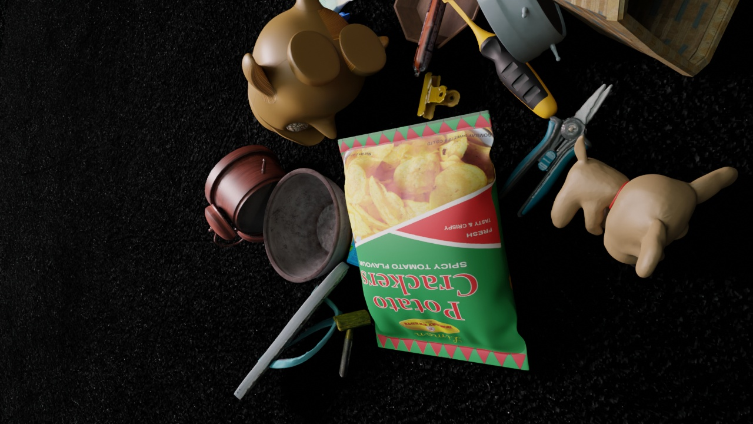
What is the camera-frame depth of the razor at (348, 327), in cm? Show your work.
Edge pixels: (339, 314), (344, 376)
Actual size across the view ≈ 7.8 cm
Size in pixels = √((344 - 339)² + (376 - 314)²) = 62 px
Focal length ≈ 540 px
Depth = focal length × actual size / size in pixels = 540 × 7.8 / 62 = 67.9 cm
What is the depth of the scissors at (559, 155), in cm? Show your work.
Edge pixels: (609, 85), (517, 215)
Actual size across the view ≈ 15.5 cm
Size in pixels = √((609 - 517)² + (215 - 85)²) = 159 px
Depth = focal length × actual size / size in pixels = 540 × 15.5 / 159 = 52.6 cm
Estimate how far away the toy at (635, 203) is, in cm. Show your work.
Edge pixels: (577, 138), (719, 191)
Actual size across the view ≈ 12.6 cm
Size in pixels = √((719 - 577)² + (191 - 138)²) = 152 px
Depth = focal length × actual size / size in pixels = 540 × 12.6 / 152 = 44.8 cm
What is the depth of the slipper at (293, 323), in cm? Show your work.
Edge pixels: (345, 263), (235, 396)
Actual size across the view ≈ 22.8 cm
Size in pixels = √((345 - 235)² + (396 - 263)²) = 173 px
Depth = focal length × actual size / size in pixels = 540 × 22.8 / 173 = 71.2 cm
